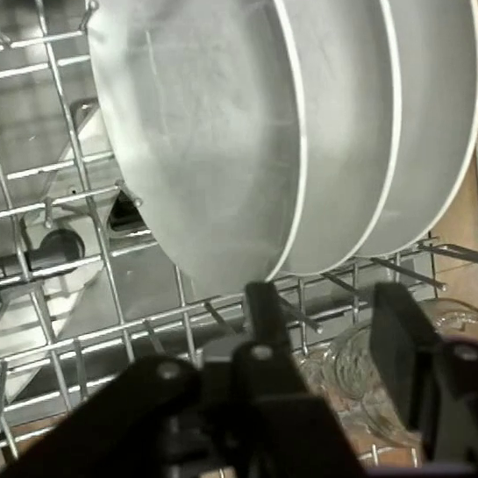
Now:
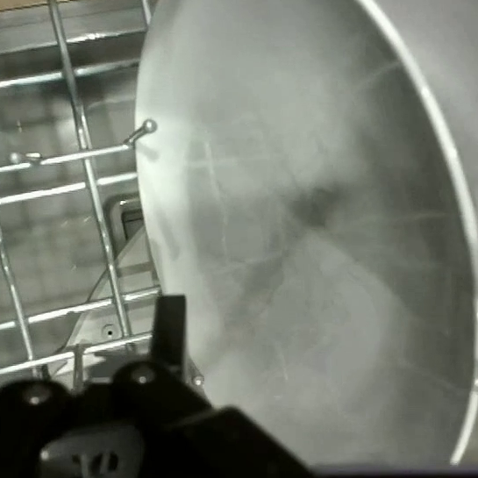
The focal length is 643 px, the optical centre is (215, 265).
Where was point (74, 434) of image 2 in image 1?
on the gripper
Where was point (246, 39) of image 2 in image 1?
out of view
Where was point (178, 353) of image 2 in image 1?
on the gripper
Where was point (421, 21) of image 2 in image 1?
out of view
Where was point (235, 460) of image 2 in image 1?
on the gripper
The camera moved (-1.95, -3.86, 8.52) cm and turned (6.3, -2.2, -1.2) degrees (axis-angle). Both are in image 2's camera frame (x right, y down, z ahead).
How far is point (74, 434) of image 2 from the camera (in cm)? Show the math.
Same point in image 1: it moves with the camera, so can't triangulate
Estimated depth ~ 11.1 cm
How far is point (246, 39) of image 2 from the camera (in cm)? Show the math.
Same point in image 1: out of view, so can't triangulate
Estimated depth ~ 20.1 cm
